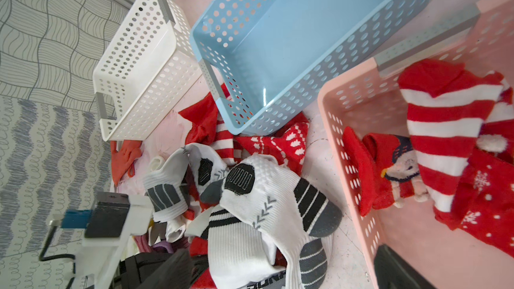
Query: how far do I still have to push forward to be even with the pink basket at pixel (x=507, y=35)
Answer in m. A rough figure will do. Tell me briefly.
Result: Close to 0.16 m.
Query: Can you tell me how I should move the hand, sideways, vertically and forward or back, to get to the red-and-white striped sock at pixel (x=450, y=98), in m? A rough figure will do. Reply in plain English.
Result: Estimate: 0.15 m to the right, 0.05 m up and 0.11 m forward.
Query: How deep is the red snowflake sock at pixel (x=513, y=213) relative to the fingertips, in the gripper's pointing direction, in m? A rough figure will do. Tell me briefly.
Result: Approximately 0.07 m.
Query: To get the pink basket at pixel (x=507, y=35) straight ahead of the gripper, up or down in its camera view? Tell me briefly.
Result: Move up in the image.
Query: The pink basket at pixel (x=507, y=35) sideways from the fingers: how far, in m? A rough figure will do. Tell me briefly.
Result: Best guess: 0.22 m to the right.
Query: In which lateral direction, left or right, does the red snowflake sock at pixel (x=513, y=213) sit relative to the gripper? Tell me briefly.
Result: right
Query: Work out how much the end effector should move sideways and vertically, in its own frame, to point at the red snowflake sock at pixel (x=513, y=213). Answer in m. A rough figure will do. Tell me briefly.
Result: Go 0.20 m to the right and 0.04 m down.
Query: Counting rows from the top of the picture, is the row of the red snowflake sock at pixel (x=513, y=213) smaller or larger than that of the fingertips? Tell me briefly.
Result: The row number is smaller for the red snowflake sock at pixel (x=513, y=213).
